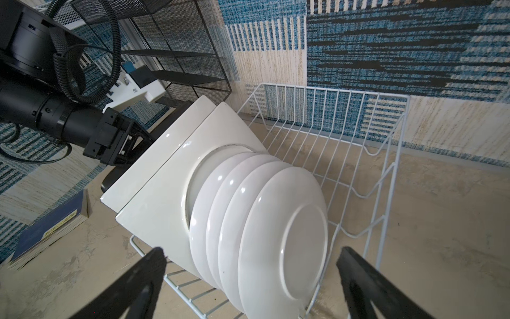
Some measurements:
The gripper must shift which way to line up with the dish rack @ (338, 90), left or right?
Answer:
right
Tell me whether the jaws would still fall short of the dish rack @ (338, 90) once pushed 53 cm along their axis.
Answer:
No
